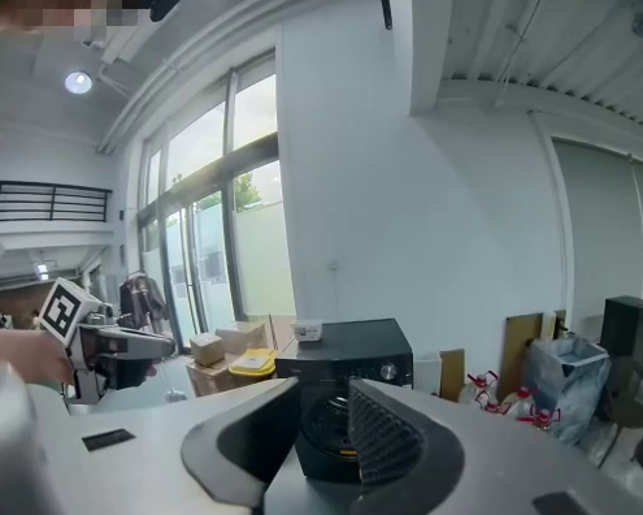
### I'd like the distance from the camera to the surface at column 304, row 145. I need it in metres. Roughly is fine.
1.69 metres

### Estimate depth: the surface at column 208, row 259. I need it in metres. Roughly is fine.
2.51 metres

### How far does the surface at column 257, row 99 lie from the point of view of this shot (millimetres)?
2311 millimetres

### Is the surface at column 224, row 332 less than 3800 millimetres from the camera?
yes

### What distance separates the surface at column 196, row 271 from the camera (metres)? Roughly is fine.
2.57 metres

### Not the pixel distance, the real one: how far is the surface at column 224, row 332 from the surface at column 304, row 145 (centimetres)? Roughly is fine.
198 centimetres

